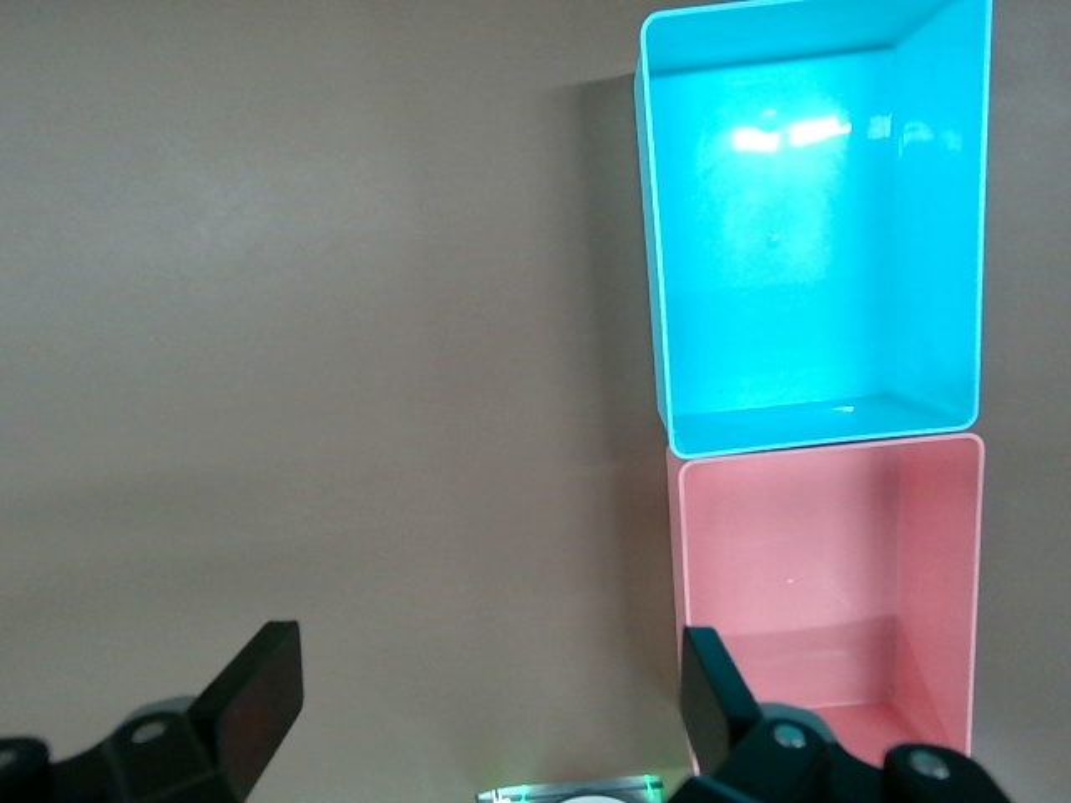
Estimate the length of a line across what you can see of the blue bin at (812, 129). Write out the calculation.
Actual span ≈ 24.5 cm
Edge pixels: (646, 229), (983, 229)
Span in the image = 983 − 646 = 337 px
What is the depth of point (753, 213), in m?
0.564
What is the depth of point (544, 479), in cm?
61.0
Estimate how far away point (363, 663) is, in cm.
64.7
